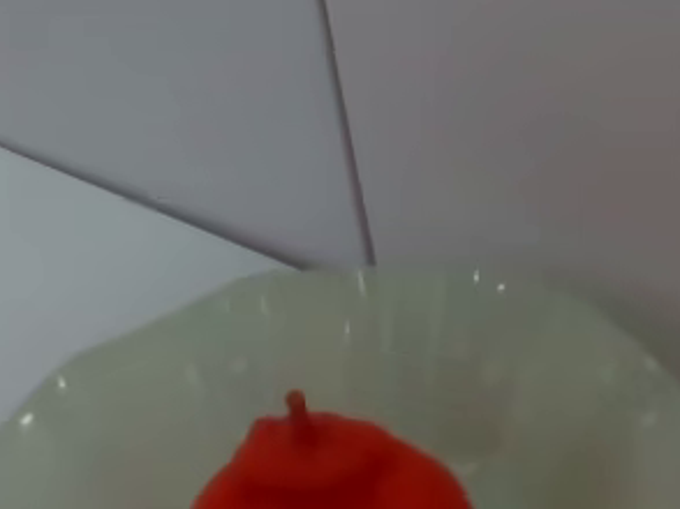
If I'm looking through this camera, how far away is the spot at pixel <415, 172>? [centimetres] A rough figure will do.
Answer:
The depth is 51 centimetres.
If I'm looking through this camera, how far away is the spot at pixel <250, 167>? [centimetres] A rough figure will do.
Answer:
The depth is 59 centimetres.
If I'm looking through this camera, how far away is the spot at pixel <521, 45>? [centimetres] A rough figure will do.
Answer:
The depth is 44 centimetres.
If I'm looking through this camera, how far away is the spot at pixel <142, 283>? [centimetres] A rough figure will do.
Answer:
The depth is 61 centimetres.
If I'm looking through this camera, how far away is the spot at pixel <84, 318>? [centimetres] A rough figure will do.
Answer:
The depth is 59 centimetres.
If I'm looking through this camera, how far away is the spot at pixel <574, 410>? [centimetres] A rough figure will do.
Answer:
The depth is 43 centimetres.
